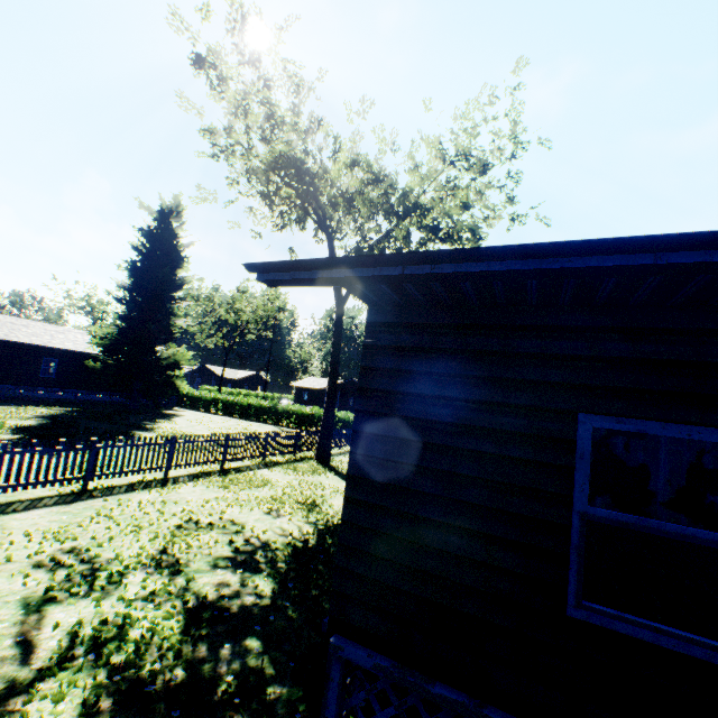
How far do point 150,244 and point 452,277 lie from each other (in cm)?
3852

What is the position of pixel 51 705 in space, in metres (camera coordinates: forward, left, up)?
(3.63, 3.11, -3.50)

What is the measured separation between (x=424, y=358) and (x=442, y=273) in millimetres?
1352

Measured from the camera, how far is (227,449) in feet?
48.0

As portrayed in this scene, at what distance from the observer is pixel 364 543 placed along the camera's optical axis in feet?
12.0

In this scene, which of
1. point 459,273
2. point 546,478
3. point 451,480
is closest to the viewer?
point 459,273

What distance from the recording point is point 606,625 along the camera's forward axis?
2.72m

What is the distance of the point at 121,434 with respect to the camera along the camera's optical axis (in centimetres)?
1841

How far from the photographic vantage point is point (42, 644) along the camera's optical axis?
4379 millimetres

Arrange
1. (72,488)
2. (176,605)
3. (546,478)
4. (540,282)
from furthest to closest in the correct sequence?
(72,488) → (176,605) → (546,478) → (540,282)

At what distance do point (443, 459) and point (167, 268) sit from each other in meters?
35.2

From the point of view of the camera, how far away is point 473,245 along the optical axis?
58.3ft

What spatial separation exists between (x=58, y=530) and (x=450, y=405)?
848cm

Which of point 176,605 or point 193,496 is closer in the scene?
point 176,605

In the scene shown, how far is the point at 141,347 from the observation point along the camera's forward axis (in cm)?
3200

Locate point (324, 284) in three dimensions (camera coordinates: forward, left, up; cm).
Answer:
(302, 29, 63)

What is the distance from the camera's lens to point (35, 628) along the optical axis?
4621 mm

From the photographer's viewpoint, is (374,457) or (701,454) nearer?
(374,457)

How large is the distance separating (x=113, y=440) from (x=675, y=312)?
42.3 feet

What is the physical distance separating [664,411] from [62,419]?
2756 centimetres

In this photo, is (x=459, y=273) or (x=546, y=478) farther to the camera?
(x=546, y=478)

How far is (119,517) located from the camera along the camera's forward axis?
839 cm

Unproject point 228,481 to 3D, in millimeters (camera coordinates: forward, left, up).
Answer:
(12383, 4508, -4237)
